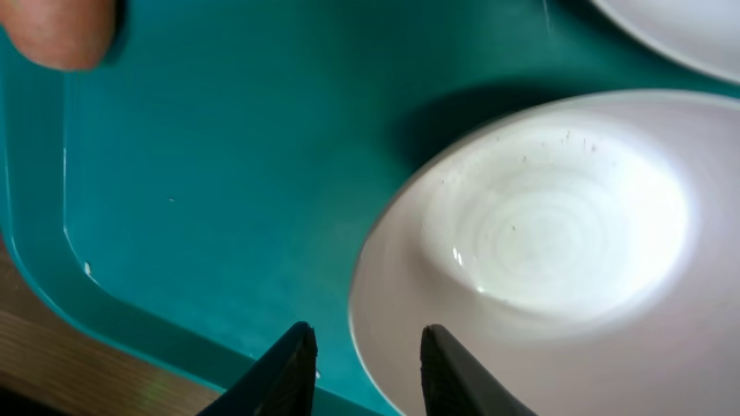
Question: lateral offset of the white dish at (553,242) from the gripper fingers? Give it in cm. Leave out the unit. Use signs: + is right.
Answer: +6.3

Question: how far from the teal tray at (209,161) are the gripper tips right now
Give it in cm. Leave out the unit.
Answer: 9.5

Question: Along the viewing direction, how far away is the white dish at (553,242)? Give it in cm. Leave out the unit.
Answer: 12.7

